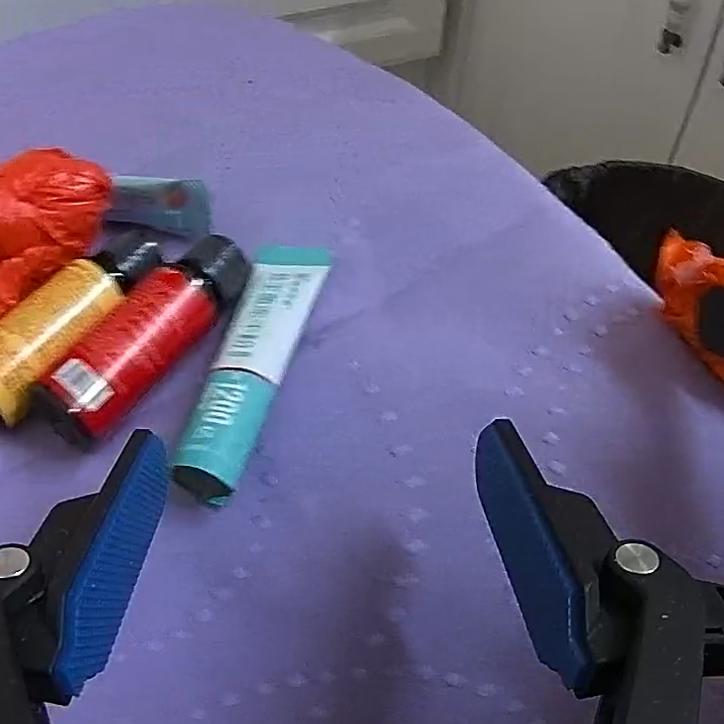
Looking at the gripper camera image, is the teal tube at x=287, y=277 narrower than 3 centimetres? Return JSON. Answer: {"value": true}
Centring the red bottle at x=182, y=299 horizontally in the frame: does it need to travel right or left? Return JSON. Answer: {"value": "right"}
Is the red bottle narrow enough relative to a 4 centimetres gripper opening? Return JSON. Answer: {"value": true}
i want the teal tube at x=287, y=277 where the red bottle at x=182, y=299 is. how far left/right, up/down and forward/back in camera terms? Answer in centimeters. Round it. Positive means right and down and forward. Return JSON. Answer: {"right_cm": -3, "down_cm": 1, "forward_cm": -2}
